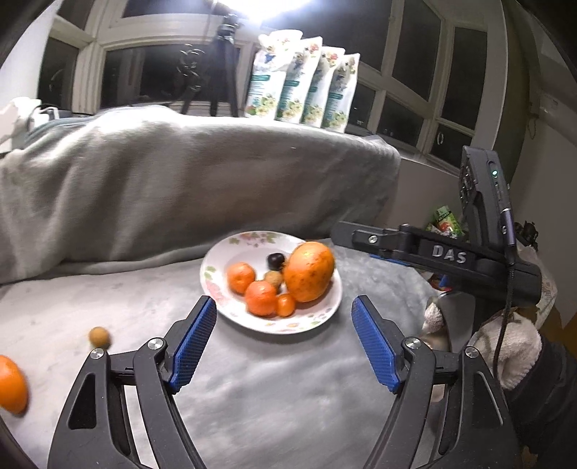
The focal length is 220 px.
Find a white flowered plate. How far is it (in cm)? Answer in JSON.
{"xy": [251, 248], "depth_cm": 32.7}
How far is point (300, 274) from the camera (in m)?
0.237
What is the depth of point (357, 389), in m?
0.184
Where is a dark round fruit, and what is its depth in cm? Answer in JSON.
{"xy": [275, 261], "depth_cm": 30.9}
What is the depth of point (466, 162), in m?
0.126
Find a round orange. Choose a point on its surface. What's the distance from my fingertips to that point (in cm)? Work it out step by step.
Where the fingertips would meet: at (283, 297), depth ≈ 13.1 cm
Round orange: at (259, 295), depth ≈ 23.3 cm
Ahead = object depth − fingertip depth = 23.3 − 13.1 = 10.2 cm
Right of the fingertips ≈ -2.7 cm
Down from the fingertips ≈ 2.5 cm
Straight-line distance = √(ahead² + right² + down²) = √(10.2² + (-2.7)² + 2.5²) = 10.8 cm
